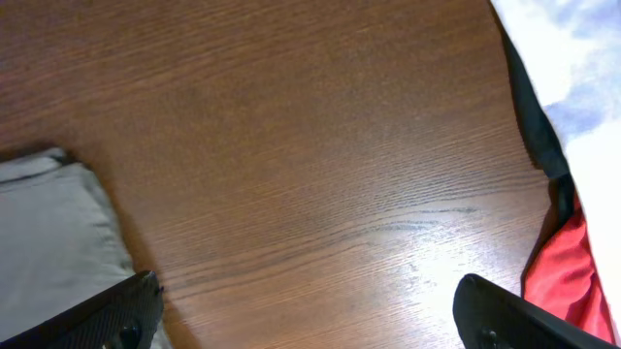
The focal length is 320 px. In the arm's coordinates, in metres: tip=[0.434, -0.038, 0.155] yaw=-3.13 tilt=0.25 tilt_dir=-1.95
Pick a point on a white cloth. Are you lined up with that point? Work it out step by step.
White cloth: pixel (564, 32)
Where the gripper would land: (289, 175)
Error right in the picture ≈ 0.196 m
Error up in the picture ≈ 0.109 m
Picture right, in the arm's axes = (cos(yaw), sin(yaw)) = (cos(-3.13), sin(-3.13)) = (-1.000, -0.012)
Picture up, in the arm's axes = (-sin(yaw), cos(yaw)) = (0.012, -1.000)
Move = error right × picture right + error up × picture up = 0.196 × (-1.000, -0.012) + 0.109 × (0.012, -1.000) = (-0.195, -0.111) m
Target = tip + move = (0.434, -0.038) + (-0.195, -0.111) = (0.239, -0.149) m
Length of the move = √((-0.195)² + (-0.111)²) = 0.224 m
Lined up (within 0.02 m)? 0.224 ≥ 0.02, so no
